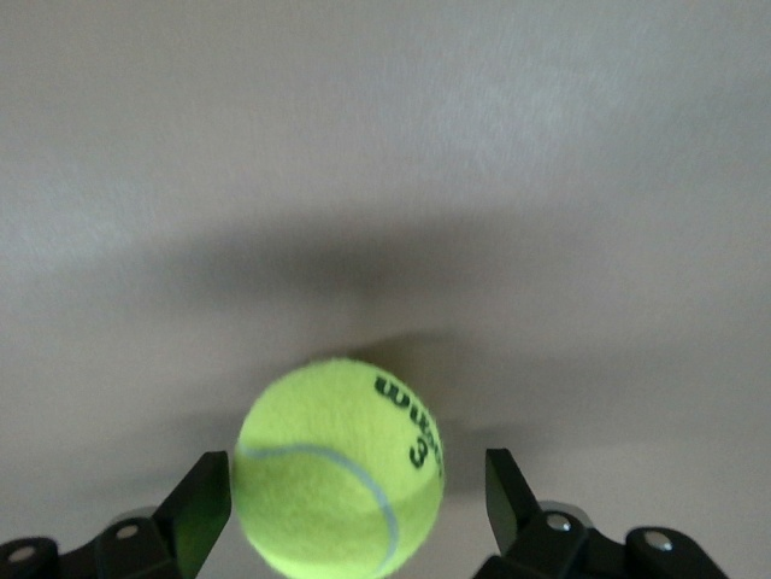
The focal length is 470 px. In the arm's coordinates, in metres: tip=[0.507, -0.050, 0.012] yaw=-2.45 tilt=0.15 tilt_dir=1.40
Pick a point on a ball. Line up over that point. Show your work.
Ball: at (340, 468)
Where the gripper would land: (357, 461)
Offset right in the picture ≈ 0.002 m
Offset up in the picture ≈ 0.022 m
Picture right, in the arm's axes = (cos(yaw), sin(yaw)) = (cos(-2.45), sin(-2.45)) = (-0.770, -0.638)
Picture up, in the arm's axes = (-sin(yaw), cos(yaw)) = (0.638, -0.770)
Move = offset right × picture right + offset up × picture up = 0.002 × (-0.770, -0.638) + 0.022 × (0.638, -0.770) = (0.012, -0.018) m
New position = tip + move = (0.507, -0.050) + (0.012, -0.018) = (0.519, -0.068) m
Distance to move = √(0.012² + (-0.018)²) = 0.022 m
Lined up before the move (within 0.02 m)? 0.022 ≥ 0.02, so no
